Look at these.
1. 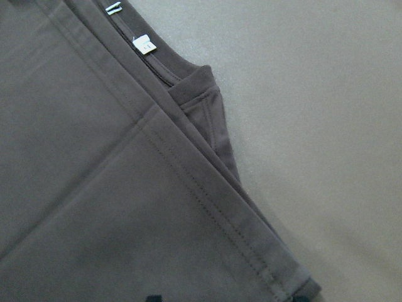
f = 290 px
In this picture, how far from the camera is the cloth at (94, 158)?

20.7 centimeters

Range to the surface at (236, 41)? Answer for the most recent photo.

22.1 centimeters

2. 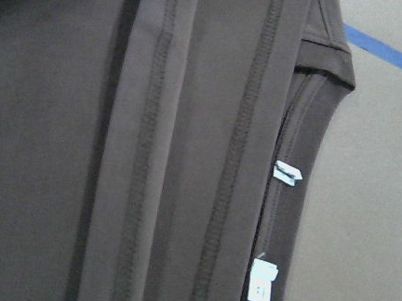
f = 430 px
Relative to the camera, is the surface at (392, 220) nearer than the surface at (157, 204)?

no

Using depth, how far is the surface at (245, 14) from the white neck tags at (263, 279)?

13.4 centimeters

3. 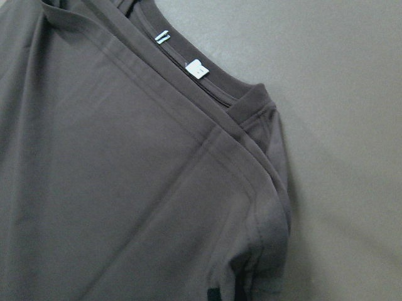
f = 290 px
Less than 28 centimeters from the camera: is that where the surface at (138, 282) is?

yes

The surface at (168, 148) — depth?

23.9 centimeters

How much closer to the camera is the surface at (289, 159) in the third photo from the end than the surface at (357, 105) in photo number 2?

6.3 centimeters

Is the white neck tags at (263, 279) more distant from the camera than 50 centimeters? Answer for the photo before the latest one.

no

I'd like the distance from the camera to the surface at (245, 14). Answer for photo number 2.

22.8 centimeters

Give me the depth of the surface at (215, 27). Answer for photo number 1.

23.0 centimeters

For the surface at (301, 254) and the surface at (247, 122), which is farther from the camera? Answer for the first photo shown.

the surface at (247, 122)

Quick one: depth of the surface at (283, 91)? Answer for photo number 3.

22.4 centimeters

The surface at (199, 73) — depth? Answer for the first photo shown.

20.9 centimeters

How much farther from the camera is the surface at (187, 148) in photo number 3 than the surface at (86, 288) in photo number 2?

6.1 centimeters

